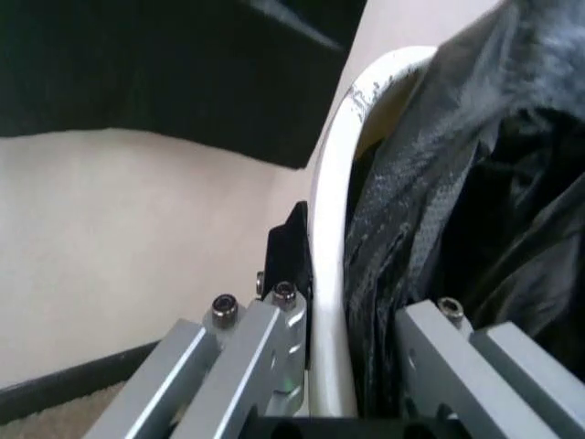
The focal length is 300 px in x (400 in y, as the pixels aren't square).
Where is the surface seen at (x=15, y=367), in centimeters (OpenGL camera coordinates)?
(-34.4, -13.6, -36.7)

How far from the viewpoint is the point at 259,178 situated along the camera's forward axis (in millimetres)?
438

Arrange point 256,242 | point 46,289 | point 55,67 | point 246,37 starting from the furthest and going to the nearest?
point 256,242 → point 46,289 → point 246,37 → point 55,67

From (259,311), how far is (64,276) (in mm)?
366

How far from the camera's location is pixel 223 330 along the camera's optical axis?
87 millimetres

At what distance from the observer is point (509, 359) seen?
0.068 meters

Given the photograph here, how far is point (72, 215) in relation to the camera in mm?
312

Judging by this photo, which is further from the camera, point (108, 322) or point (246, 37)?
point (108, 322)

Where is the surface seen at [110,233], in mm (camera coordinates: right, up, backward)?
(-213, -11, -347)

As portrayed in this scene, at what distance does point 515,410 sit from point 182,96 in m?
0.299

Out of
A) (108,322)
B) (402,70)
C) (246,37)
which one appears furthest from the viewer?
(108,322)

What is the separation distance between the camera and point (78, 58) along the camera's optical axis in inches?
8.73

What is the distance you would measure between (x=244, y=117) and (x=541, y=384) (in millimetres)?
300

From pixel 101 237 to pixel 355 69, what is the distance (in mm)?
377

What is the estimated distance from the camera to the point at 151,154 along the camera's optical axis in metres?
0.328

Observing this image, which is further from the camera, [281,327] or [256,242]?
[256,242]

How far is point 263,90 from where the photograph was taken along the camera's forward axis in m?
0.313

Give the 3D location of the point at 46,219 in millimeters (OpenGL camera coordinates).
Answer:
(-251, 2, -300)

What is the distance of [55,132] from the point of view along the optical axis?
268mm

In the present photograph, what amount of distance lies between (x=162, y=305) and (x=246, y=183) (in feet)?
0.636

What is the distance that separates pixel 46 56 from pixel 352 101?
0.222 metres

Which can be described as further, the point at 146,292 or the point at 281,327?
the point at 146,292

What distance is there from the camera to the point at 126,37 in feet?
0.778
